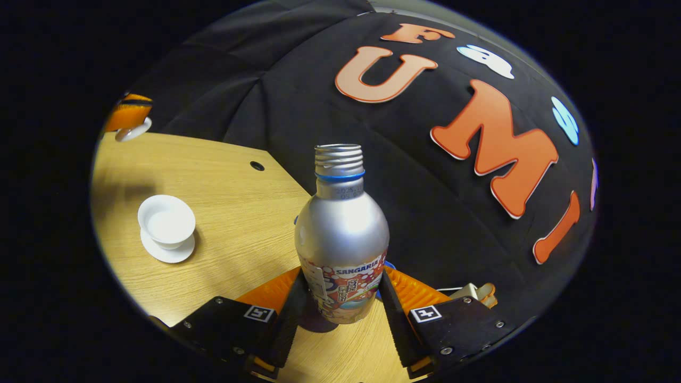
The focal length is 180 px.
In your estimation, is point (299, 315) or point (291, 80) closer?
point (299, 315)

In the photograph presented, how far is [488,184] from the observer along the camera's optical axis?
258 mm

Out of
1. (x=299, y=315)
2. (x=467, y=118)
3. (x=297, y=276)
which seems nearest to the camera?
(x=299, y=315)

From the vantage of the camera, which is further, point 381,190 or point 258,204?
point 381,190

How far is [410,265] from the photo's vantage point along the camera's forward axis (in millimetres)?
363

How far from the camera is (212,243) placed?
0.554 feet

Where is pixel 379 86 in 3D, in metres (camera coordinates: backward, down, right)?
(-0.349, -0.319, 0.097)

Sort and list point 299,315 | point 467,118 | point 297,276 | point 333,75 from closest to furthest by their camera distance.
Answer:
point 299,315
point 297,276
point 467,118
point 333,75

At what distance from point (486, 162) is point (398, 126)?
0.219m

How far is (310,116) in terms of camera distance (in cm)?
45.5

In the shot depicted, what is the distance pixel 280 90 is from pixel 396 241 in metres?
0.623

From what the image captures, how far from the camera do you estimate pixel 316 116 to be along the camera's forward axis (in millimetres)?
446

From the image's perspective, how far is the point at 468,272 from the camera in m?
0.287

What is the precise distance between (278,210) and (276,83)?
1.581 feet

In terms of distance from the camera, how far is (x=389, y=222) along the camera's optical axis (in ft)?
1.243

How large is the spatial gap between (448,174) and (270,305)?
0.370 meters

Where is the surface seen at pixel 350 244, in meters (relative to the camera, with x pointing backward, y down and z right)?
(-0.079, 0.027, 0.004)

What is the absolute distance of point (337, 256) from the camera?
0.079 metres

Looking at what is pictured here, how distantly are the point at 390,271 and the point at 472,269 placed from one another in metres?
0.344

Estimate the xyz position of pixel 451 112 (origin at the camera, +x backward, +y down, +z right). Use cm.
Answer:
(-27.7, -21.0, 24.4)

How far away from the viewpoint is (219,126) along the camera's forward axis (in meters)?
0.504

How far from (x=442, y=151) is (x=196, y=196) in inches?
18.72

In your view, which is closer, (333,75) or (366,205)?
(366,205)
